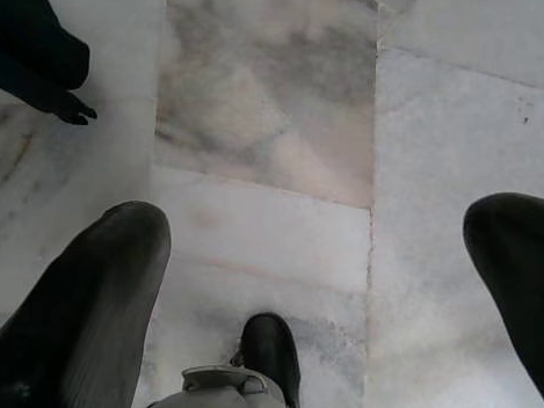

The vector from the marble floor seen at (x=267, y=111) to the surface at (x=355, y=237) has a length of 210 mm.
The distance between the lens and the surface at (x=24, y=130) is 686 mm.
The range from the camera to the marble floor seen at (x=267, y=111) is 659 mm.
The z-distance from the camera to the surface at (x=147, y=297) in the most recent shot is 88 mm.
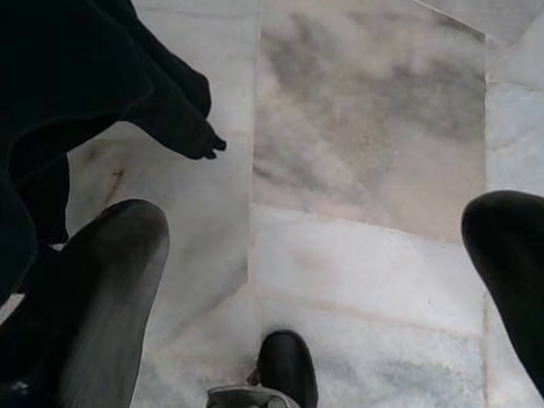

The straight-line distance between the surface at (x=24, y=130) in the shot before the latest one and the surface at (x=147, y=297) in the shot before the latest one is 699 mm.
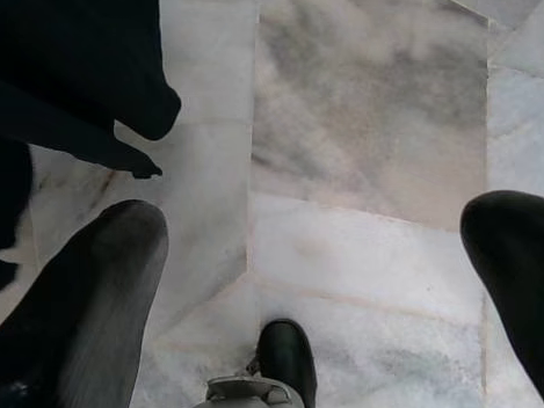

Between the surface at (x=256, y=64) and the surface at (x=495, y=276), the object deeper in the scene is the surface at (x=256, y=64).
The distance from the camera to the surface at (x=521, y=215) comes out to 88 mm.
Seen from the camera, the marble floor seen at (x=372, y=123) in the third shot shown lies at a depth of 642 mm.
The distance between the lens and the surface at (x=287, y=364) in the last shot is 555 mm.
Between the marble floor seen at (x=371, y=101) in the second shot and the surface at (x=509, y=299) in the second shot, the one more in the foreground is the surface at (x=509, y=299) in the second shot.
